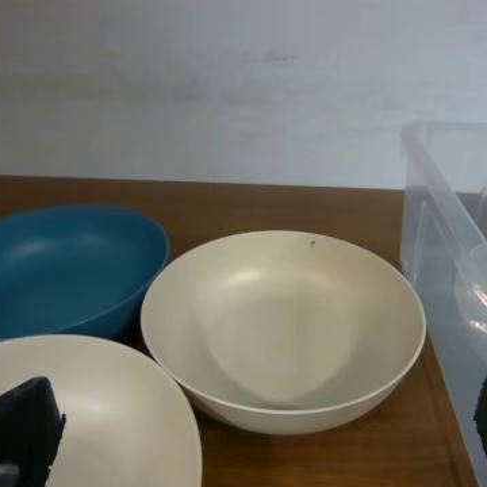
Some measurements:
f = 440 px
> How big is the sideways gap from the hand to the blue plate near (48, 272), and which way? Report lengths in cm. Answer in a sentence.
The left/right gap between the gripper fingers and the blue plate near (48, 272) measures 22.0 cm left.
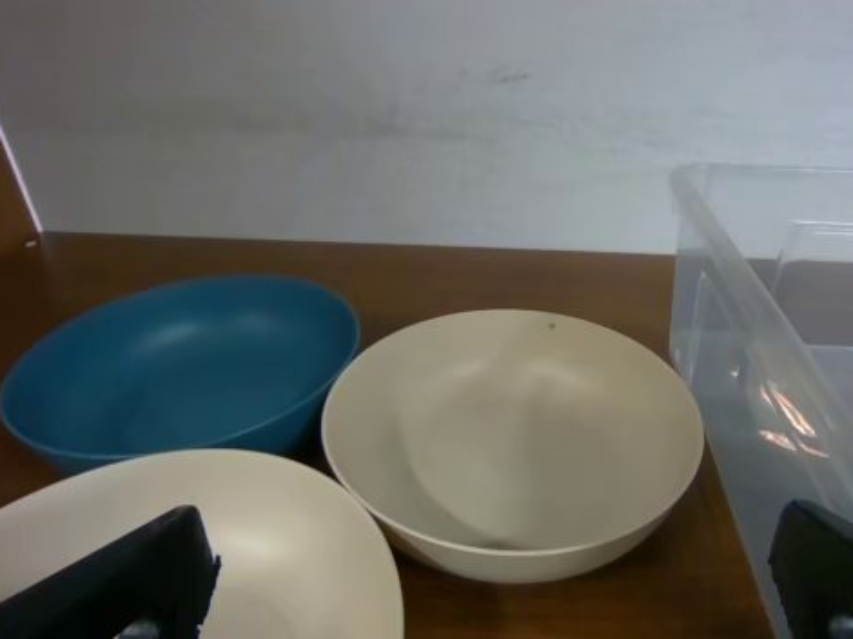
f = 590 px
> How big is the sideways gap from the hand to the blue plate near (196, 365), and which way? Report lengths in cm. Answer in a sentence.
The left/right gap between the gripper fingers and the blue plate near (196, 365) measures 22.0 cm left.
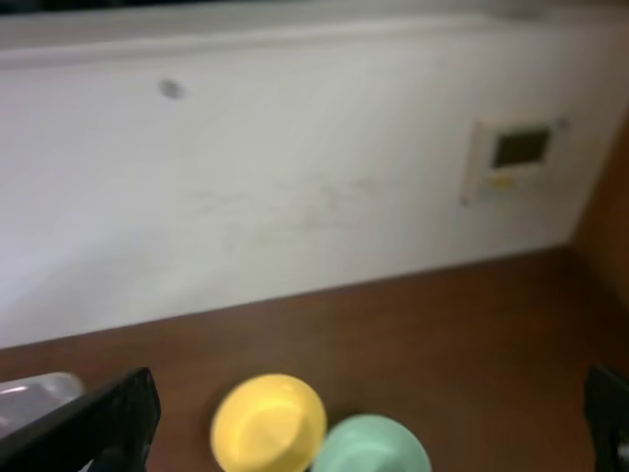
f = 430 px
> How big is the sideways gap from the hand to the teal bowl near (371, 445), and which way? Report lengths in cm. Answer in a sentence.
The left/right gap between the gripper fingers and the teal bowl near (371, 445) measures 1.0 cm right.
